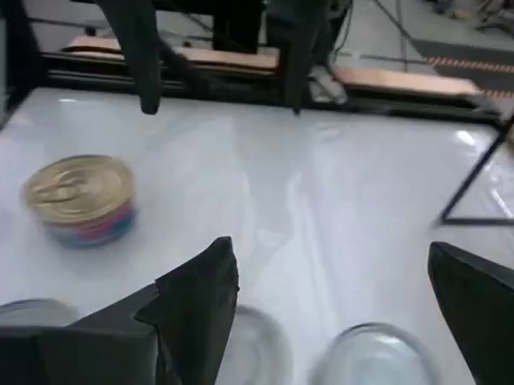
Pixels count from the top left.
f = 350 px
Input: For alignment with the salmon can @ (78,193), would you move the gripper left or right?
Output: left
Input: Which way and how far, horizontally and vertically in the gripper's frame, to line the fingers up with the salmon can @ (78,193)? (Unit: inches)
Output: 8.6 inches left, then 2.1 inches down
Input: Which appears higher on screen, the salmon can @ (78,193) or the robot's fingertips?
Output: the salmon can @ (78,193)
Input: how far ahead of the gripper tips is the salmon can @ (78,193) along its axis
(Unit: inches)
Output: 7.8 inches
